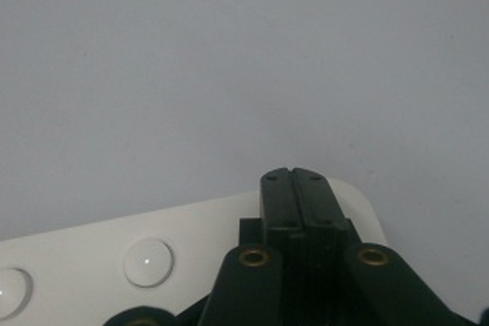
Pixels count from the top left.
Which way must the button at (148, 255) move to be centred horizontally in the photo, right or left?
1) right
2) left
1
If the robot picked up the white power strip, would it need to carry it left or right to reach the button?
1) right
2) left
1
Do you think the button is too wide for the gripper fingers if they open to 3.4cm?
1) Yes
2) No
2
